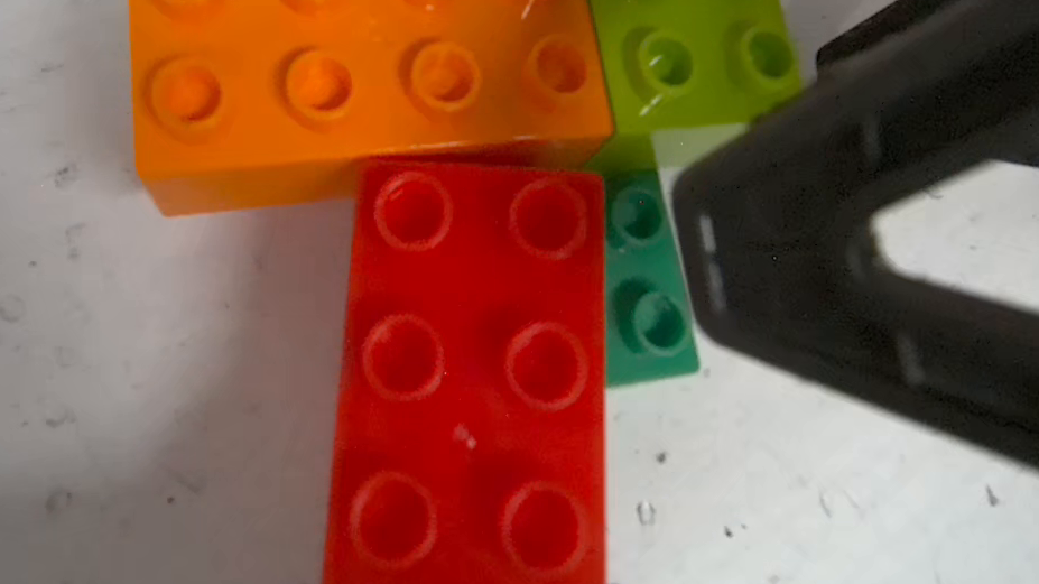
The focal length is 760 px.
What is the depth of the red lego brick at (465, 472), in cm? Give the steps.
Physical size ≈ 3.0 cm
Endpoints: (334, 465), (603, 481)
Size in pixels = √((603 - 334)² + (481 - 465)²) = 269 px
Distance = focal length · physical size / size in pixels = 760 · 3.0 / 269 = 8.5 cm
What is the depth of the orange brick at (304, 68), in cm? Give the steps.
Physical size ≈ 6.1 cm
Endpoints: (134, 78), (598, 53)
Size in pixels = √((598 - 134)² + (78 - 53)²) = 465 px
Distance = focal length · physical size / size in pixels = 760 · 6.1 / 465 = 10.0 cm
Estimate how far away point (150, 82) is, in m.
0.096
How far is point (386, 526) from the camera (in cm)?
8.3
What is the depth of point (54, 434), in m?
0.117
